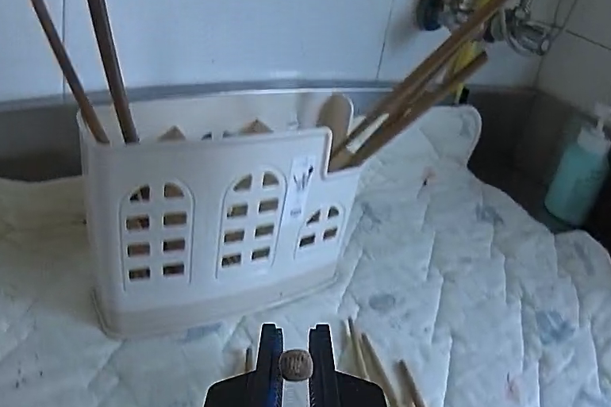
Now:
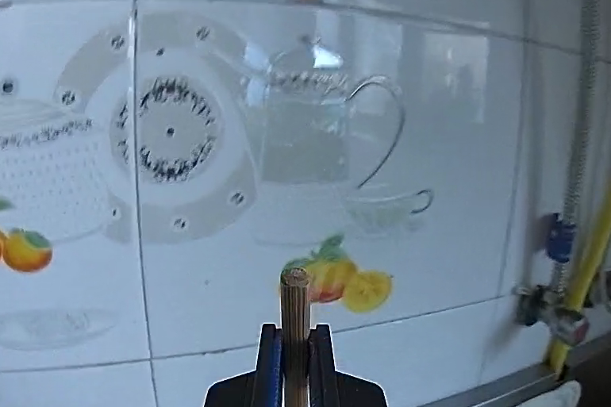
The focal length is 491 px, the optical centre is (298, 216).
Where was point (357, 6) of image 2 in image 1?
out of view
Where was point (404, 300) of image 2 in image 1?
out of view
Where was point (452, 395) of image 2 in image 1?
[352, 81]
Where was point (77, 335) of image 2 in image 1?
out of view
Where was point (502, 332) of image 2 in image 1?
[402, 27]
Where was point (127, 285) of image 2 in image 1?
out of view
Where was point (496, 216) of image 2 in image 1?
out of view
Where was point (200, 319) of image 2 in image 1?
out of view
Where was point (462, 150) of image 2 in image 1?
out of view
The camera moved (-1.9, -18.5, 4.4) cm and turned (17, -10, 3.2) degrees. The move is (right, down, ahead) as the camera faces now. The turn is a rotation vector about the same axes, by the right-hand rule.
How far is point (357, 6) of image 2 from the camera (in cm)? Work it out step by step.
Match in image 1: out of view, so can't triangulate
Estimated depth ≈ 32.5 cm
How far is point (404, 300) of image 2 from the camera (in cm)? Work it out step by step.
Match in image 1: out of view, so can't triangulate
Estimated depth ≈ 40.9 cm
